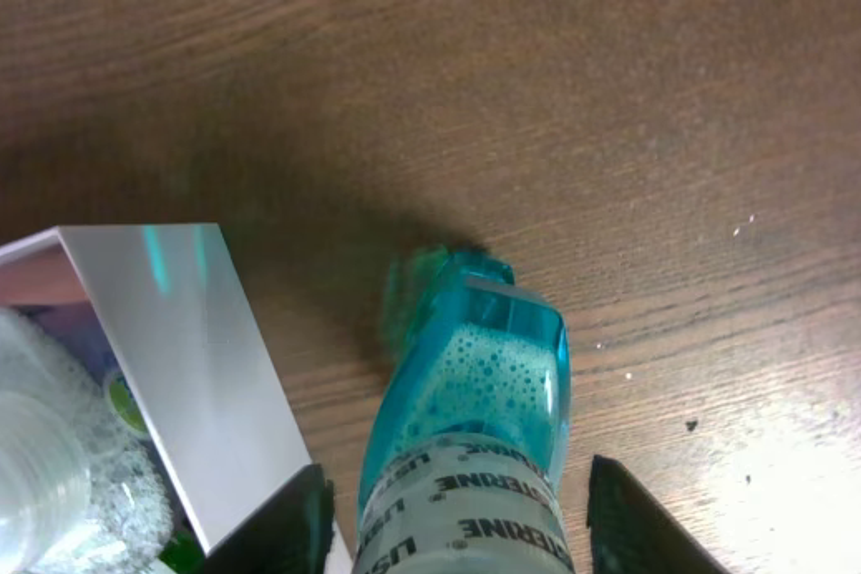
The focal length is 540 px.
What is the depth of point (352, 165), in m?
0.224
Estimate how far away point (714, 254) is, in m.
0.224
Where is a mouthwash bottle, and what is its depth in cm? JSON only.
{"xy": [460, 513], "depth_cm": 6.8}
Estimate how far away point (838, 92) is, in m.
0.213
